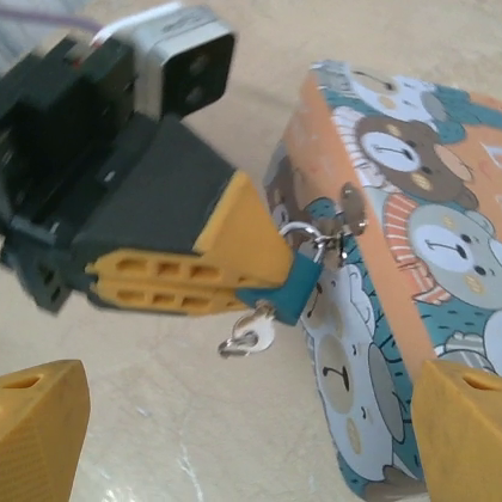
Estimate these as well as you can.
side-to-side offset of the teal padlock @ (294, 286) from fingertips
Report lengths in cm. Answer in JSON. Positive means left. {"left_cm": -1.4}
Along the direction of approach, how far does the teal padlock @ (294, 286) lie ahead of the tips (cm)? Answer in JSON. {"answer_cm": 6.9}
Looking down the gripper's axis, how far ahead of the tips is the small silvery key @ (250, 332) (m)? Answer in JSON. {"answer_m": 0.057}
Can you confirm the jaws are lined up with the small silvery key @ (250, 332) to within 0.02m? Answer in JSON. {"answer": false}
